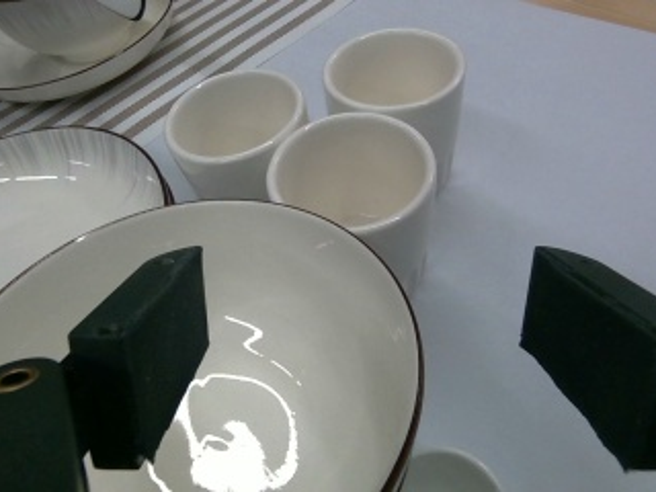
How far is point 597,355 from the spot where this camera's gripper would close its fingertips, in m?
0.05

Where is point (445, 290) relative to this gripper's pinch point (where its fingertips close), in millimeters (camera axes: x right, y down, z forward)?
(46, 14, 96)

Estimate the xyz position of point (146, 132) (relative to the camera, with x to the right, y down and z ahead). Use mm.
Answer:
(-125, -78, 306)

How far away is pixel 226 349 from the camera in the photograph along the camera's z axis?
168mm

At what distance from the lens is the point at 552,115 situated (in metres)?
0.27

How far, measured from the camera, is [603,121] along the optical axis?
257 mm

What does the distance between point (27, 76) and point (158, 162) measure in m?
0.17

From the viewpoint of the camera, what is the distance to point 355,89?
0.735ft

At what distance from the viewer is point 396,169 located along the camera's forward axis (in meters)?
0.19

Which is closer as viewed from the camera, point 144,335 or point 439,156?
point 144,335

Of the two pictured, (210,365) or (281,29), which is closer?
(210,365)

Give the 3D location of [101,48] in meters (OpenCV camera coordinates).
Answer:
(-0.174, -0.152, 0.340)

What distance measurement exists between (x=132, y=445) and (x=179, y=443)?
126mm

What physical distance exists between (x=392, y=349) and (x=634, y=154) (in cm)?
21.1

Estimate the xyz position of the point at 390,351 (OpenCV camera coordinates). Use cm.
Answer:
(1.6, 2.7, 11.4)

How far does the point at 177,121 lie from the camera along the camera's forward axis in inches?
7.87

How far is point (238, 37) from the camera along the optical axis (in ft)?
1.19

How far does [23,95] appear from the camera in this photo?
0.31m

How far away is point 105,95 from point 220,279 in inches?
10.20

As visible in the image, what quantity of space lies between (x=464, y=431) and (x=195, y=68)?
313 mm

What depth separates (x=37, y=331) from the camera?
0.420ft

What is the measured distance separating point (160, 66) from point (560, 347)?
1.181 ft

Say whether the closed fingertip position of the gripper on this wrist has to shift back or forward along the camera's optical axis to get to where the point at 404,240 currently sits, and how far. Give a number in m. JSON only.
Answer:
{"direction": "forward", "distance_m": 0.048}

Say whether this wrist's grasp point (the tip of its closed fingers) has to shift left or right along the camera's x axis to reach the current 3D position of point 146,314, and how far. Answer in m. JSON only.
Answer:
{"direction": "left", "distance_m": 0.034}

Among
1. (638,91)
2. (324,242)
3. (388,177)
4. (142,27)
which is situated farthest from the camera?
(142,27)

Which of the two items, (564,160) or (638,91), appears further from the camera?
(638,91)

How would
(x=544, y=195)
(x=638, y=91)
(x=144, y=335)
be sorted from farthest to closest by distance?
(x=638, y=91) > (x=544, y=195) > (x=144, y=335)
